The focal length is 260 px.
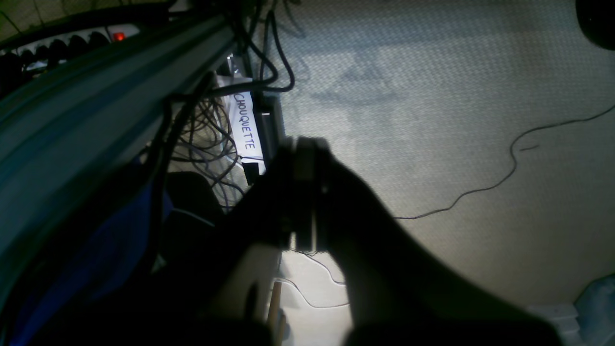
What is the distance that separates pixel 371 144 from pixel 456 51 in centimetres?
24.3

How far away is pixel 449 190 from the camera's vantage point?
68.5cm

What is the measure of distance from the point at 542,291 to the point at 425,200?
67.8 centimetres

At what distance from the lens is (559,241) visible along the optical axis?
788 millimetres

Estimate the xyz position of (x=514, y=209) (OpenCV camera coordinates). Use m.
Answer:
(0.565, 0.097, 0.715)

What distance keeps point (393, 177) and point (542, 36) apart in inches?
15.23

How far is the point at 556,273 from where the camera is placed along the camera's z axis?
87.7cm

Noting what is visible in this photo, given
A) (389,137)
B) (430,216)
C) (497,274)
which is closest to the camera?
(389,137)

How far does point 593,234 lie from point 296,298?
37.63 inches

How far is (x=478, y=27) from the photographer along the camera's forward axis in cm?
47.5

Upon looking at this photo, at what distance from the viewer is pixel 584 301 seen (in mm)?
908

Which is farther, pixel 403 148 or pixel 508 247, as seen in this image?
pixel 508 247

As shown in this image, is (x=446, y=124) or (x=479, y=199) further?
(x=479, y=199)

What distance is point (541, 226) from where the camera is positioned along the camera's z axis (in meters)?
0.752

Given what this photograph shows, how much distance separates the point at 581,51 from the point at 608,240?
0.663 meters

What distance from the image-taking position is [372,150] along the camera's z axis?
621 millimetres

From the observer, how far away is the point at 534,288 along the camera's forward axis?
36.37 inches

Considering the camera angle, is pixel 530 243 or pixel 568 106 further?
pixel 530 243

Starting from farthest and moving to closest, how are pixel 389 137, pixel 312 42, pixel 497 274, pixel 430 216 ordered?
pixel 497 274 > pixel 430 216 > pixel 389 137 > pixel 312 42

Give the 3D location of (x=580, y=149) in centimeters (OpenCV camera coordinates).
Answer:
(64.2, -5.7, 61.1)

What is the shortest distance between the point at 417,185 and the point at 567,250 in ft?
1.921

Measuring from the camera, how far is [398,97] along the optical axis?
55.0 cm

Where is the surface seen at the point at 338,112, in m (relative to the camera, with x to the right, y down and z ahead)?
(0.067, -0.132, 0.570)
